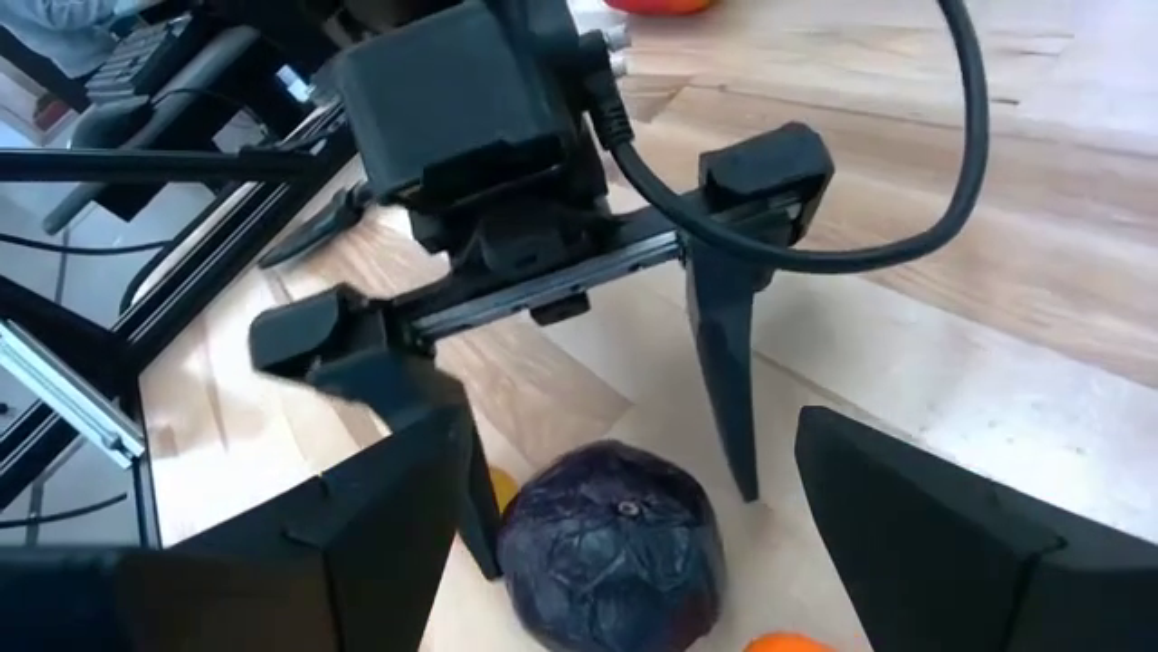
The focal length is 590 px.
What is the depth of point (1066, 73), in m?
0.219
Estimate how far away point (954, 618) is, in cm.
6.8
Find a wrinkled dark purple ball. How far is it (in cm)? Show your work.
Location: (608, 535)
Opposite edges: (498, 546), (721, 546)
Span in pixels = 721 - 498 = 223 px
True span ≈ 6.1 cm
Distance from the camera = focal length × true span / span in pixels = 590 × 6.1 / 223 = 16.1 cm
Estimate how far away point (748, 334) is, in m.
0.168
